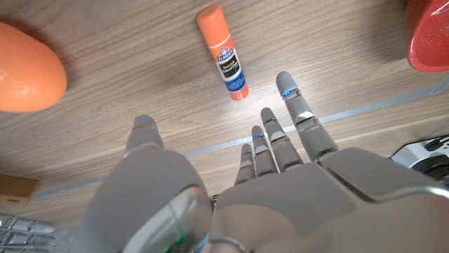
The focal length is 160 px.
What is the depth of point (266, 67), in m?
0.22
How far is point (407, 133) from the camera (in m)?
0.39
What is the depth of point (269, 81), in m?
0.23
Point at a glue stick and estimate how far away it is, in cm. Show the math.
Location: (223, 50)
Opposite edges: (212, 57), (235, 49)
Size in pixels = sqrt((235 - 212)**2 + (57 - 49)**2) = 24 px
Actual size ~ 2.6 cm
Distance = focal length * actual size / size in pixels = 160 * 2.6 / 24 = 17.3 cm
